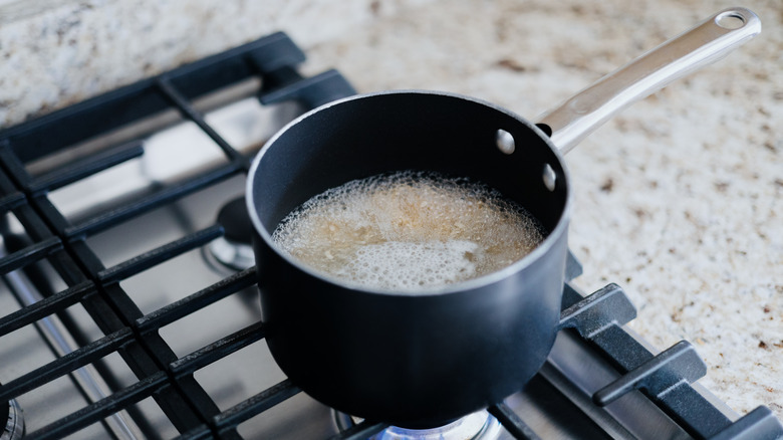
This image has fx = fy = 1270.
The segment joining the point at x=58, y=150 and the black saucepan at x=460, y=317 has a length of 41.4 centimetres.
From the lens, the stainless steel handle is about 73.8 centimetres away.
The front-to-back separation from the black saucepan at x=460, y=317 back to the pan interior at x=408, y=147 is 14.8 centimetres.
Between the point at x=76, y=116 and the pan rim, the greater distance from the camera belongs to the point at x=76, y=116.
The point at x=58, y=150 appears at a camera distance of 89.8 centimetres.
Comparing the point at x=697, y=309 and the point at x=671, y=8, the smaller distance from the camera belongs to the point at x=697, y=309.
